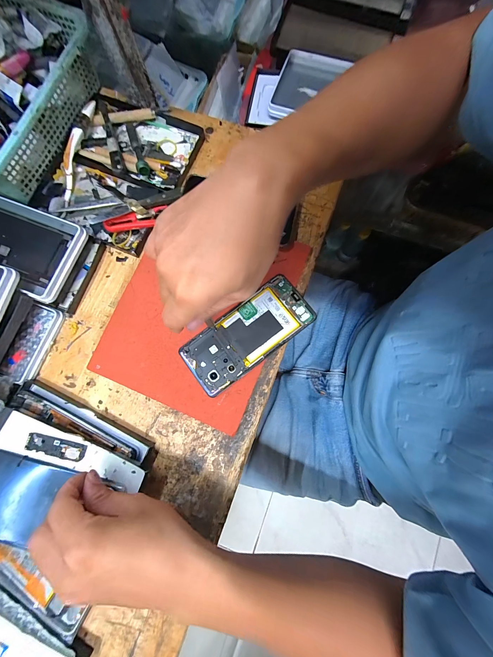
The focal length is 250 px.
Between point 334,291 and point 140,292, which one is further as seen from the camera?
point 334,291

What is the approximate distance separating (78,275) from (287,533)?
3.396ft

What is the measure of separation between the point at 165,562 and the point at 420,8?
0.782 m

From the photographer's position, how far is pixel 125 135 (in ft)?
1.227

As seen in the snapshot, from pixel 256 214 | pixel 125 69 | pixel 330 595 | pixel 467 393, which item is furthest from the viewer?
pixel 125 69

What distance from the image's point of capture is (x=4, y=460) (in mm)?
270

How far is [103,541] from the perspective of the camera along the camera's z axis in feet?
0.599

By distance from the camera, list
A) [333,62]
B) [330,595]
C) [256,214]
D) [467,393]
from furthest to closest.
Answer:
1. [333,62]
2. [467,393]
3. [330,595]
4. [256,214]

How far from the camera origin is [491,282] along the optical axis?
0.220 metres

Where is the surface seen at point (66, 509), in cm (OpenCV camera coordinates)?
(-14.3, 14.4, 19.7)

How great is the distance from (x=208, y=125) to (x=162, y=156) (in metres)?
0.083

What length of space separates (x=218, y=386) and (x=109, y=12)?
41.3 cm

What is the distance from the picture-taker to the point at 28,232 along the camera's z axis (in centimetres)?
31.9

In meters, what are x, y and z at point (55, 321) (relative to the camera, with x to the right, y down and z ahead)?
(-0.241, -0.007, 0.320)

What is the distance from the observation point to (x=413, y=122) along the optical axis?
222mm

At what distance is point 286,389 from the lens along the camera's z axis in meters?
0.493

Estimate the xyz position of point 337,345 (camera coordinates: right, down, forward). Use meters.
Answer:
(0.158, 0.031, 0.442)

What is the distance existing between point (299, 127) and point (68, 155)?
335mm

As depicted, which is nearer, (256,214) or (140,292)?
(256,214)

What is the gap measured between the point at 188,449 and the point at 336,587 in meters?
0.193

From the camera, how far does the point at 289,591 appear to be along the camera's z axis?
21.3 centimetres

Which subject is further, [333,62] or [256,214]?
[333,62]

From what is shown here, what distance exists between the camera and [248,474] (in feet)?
1.490
